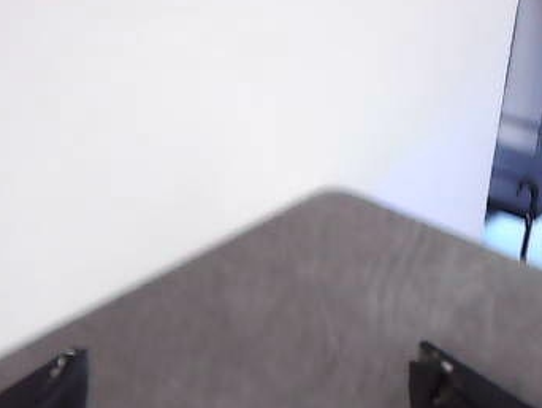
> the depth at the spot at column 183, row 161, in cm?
102.5
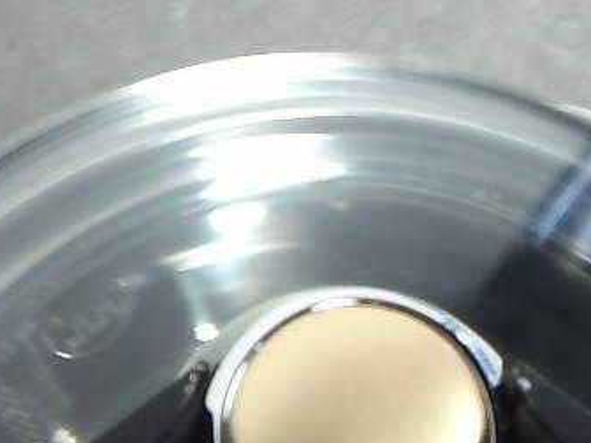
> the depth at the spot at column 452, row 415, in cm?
10.7
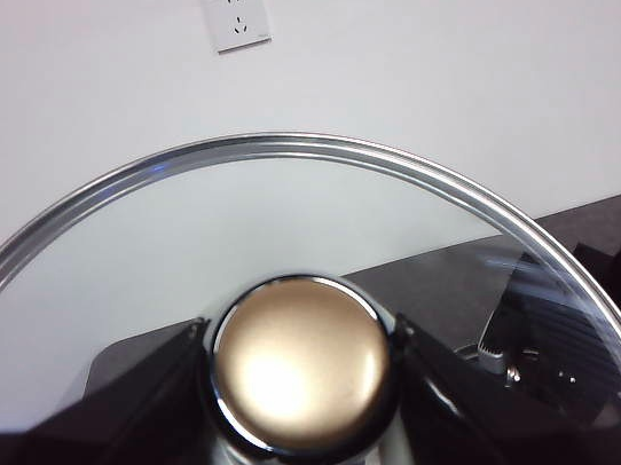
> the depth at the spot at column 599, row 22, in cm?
87.6
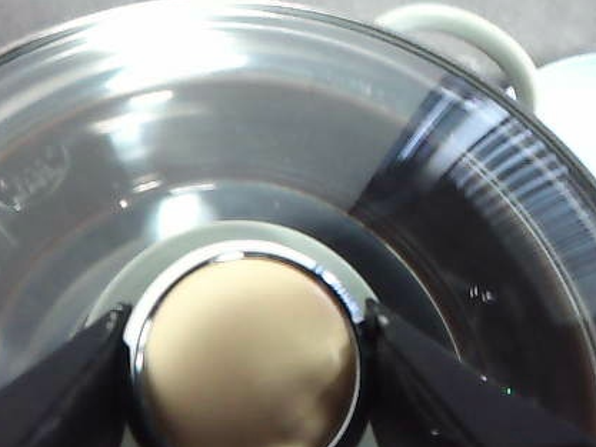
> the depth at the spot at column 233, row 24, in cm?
19.4
